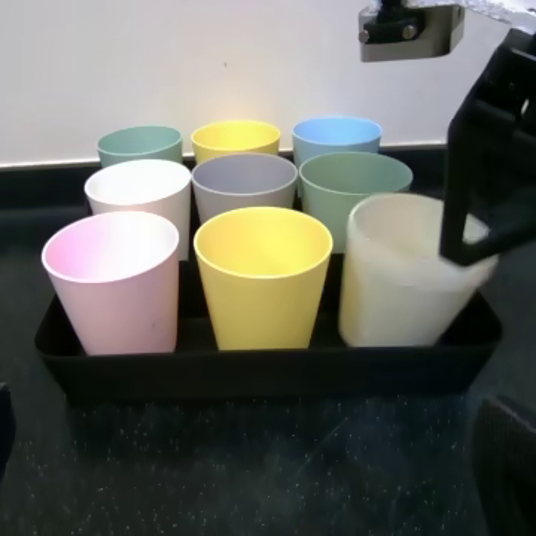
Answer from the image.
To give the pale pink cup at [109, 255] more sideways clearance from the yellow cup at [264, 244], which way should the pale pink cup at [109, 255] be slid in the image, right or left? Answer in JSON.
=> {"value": "left"}
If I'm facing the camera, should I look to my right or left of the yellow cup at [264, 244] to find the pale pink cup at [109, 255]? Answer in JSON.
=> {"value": "right"}
